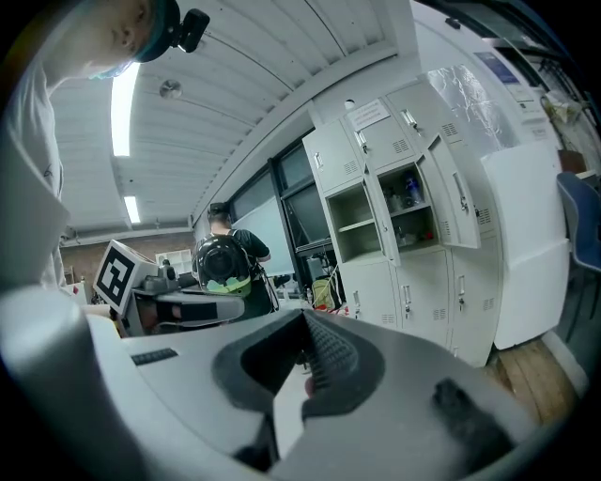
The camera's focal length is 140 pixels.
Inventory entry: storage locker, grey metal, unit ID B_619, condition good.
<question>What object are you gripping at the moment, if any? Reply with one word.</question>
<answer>Nothing</answer>
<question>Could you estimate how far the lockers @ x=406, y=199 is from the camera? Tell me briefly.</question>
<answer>The lockers @ x=406, y=199 appears at a camera distance of 76.4 centimetres.</answer>
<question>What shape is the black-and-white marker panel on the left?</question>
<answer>Roughly square</answer>
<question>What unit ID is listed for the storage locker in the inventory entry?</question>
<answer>The storage locker's unit ID is B_619.</answer>
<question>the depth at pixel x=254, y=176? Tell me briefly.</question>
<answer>The estimated depth of pixel x=254, y=176 from the camera is 252.9 centimetres.</answer>
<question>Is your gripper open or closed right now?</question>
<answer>My gripper is open, with a gap between its jaws.</answer>
